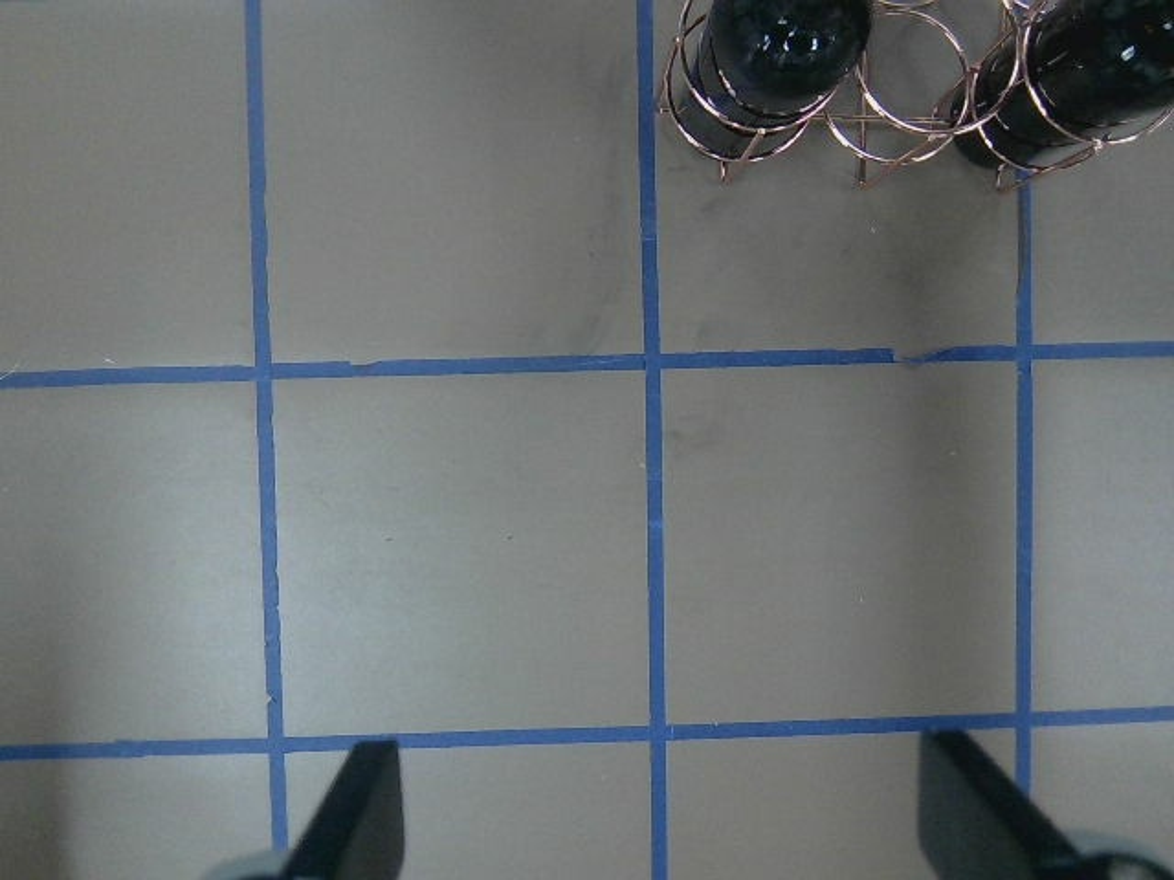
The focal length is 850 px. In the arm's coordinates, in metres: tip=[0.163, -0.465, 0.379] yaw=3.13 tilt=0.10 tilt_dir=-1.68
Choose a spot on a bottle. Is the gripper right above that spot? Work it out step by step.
Bottle: pixel (1097, 54)
Spot straight below the gripper: (606, 536)
Gap right in the picture ≈ 0.220 m
Gap up in the picture ≈ 0.232 m
Picture right, in the arm's axes = (cos(yaw), sin(yaw)) = (cos(3.13), sin(3.13)) = (-1.000, 0.012)
Picture up, in the arm's axes = (-sin(yaw), cos(yaw)) = (-0.012, -1.000)
Move = gap right × picture right + gap up × picture up = 0.220 × (-1.000, 0.012) + 0.232 × (-0.012, -1.000) = (-0.223, -0.229) m
Target = tip + move = (0.163, -0.465) + (-0.223, -0.229) = (-0.060, -0.694) m
Distance to move = √((-0.223)² + (-0.229)²) = 0.320 m
Lined up (within 0.02 m)? 0.320 ≥ 0.02, so no
